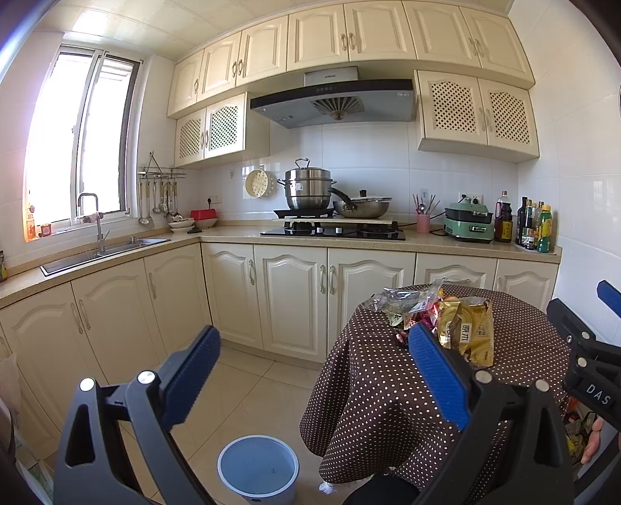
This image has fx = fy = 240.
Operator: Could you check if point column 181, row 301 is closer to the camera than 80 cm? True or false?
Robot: false
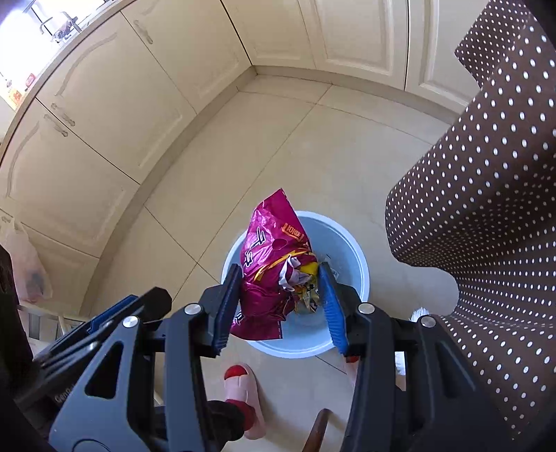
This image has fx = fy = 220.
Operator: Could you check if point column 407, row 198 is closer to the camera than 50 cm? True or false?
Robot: true
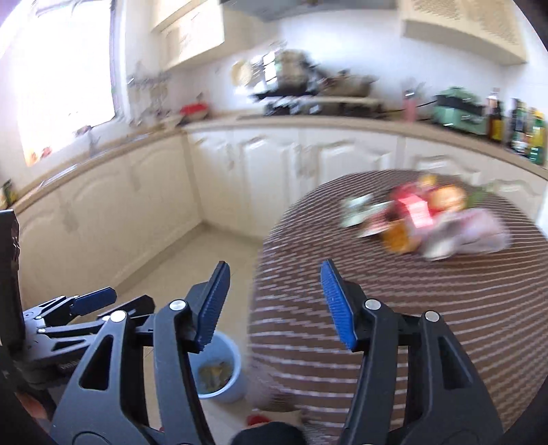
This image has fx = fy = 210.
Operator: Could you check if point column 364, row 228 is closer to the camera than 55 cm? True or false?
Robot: true
